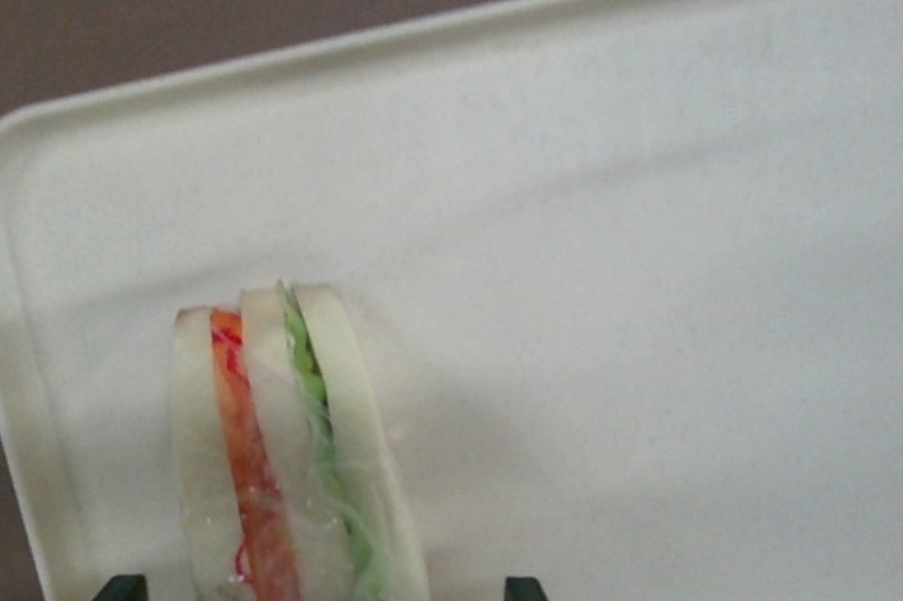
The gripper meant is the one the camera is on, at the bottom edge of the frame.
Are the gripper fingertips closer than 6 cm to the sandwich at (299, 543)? Yes.
